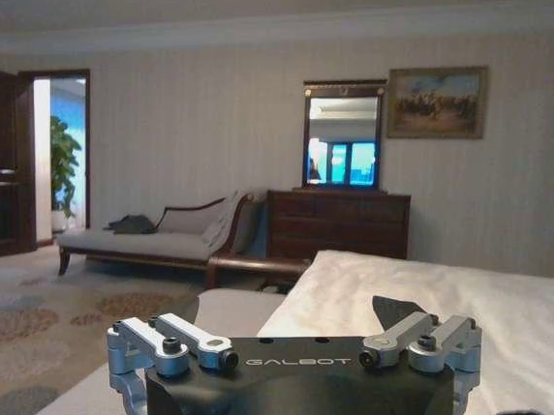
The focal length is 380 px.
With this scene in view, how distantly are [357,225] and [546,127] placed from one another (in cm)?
177.0

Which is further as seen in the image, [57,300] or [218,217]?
[218,217]

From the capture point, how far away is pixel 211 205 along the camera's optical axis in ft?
12.170

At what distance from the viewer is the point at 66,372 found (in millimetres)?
1717

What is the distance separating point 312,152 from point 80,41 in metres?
2.719

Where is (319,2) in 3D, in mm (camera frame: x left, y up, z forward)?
(-350, 1713, 3220)

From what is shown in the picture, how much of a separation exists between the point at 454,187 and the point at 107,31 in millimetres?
3700

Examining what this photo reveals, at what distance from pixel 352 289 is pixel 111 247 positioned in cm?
266.4

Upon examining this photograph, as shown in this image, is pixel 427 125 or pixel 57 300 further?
pixel 427 125

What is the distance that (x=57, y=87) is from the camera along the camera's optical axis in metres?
4.252

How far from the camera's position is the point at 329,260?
1.550 m

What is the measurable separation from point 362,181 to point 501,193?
1151 millimetres

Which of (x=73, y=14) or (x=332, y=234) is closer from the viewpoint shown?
(x=332, y=234)

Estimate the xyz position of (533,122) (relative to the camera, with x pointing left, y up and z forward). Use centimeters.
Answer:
(-211.1, 70.2, 320.4)

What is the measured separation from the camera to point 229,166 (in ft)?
12.193

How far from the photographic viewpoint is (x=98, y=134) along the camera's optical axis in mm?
3965

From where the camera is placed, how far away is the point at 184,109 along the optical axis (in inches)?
148.68

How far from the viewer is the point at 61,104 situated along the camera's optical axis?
4.288 meters

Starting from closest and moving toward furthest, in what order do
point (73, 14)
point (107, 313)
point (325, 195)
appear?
point (107, 313), point (325, 195), point (73, 14)

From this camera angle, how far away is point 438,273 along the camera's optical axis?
1.374 metres

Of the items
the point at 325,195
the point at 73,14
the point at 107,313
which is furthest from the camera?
the point at 73,14

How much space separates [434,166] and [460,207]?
0.417 meters

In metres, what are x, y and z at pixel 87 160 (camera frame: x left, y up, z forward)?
(2.010, 0.504, 3.991)
